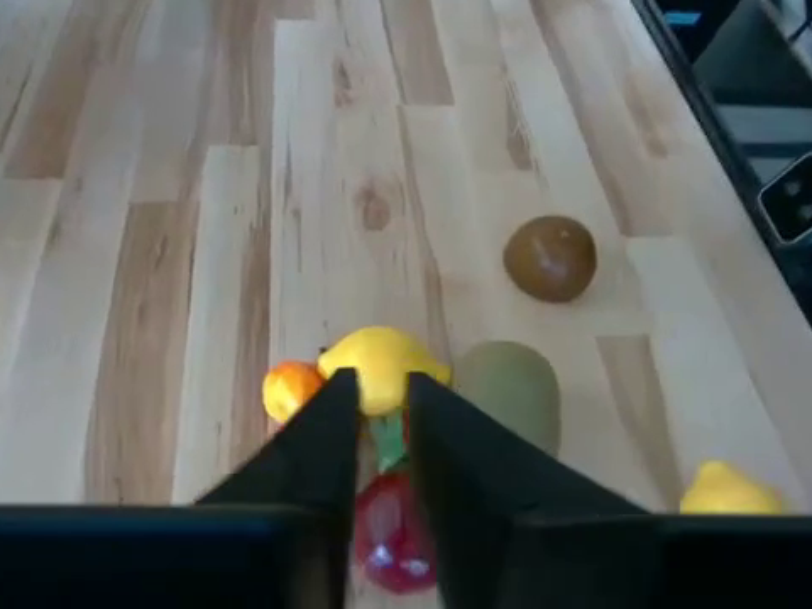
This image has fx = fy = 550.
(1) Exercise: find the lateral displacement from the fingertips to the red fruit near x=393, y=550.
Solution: Right 1.3 centimeters
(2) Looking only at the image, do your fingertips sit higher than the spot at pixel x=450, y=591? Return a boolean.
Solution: True
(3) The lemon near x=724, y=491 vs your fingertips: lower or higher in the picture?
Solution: Lower
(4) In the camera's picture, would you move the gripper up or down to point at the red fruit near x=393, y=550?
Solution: Down
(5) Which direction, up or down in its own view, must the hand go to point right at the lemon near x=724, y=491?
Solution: Down
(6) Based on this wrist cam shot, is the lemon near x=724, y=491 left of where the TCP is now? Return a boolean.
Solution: False
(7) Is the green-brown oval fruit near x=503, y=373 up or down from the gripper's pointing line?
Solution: Down
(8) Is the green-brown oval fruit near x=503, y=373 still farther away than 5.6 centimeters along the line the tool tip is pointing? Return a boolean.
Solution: True
